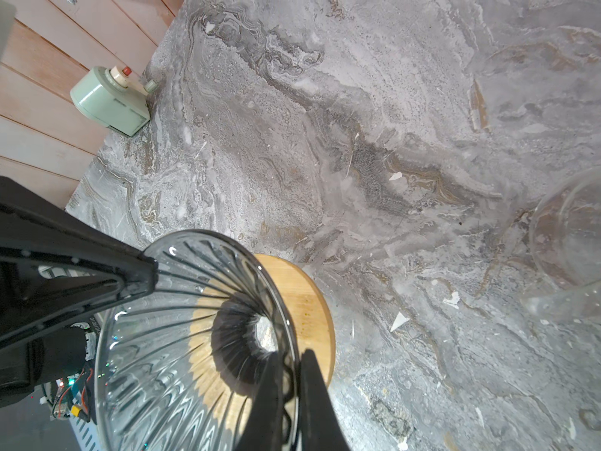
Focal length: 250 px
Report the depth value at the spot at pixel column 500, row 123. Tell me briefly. Maybe 237 mm.
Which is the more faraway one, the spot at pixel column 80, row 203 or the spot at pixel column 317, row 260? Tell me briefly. The spot at pixel column 80, row 203, it's more distant.
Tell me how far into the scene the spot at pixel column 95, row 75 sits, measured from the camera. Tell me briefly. Roughly 343 mm from the viewpoint.
